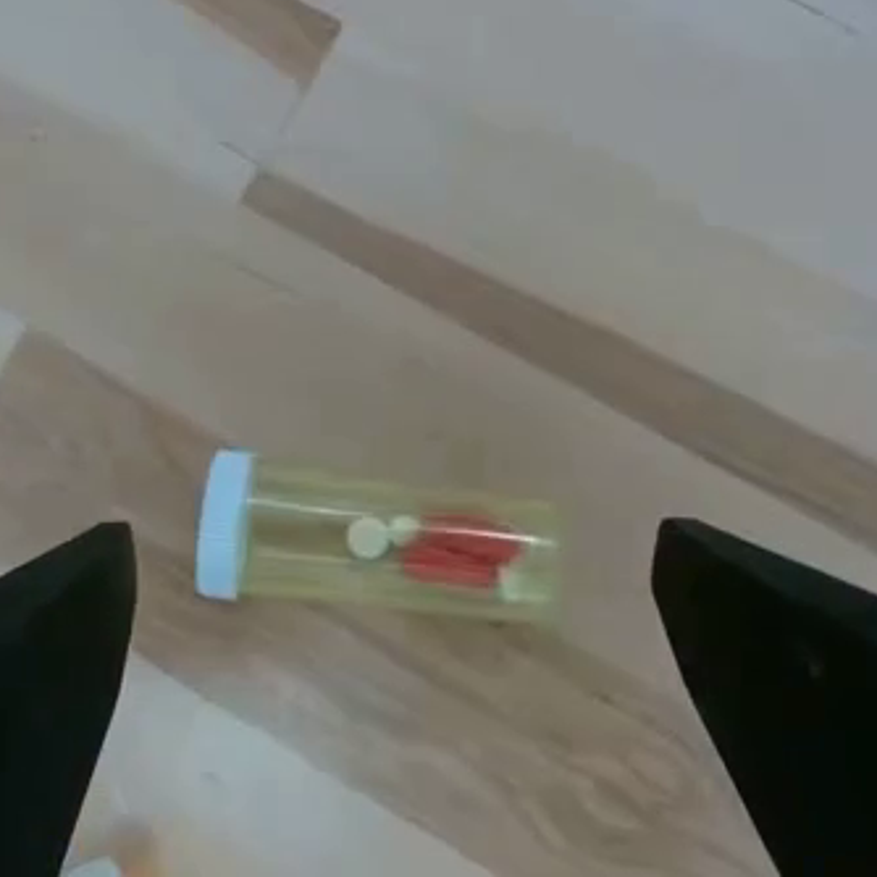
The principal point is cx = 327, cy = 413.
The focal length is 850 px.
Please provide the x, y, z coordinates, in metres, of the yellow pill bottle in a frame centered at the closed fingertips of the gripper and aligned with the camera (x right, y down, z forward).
(0.000, 0.007, 0.060)
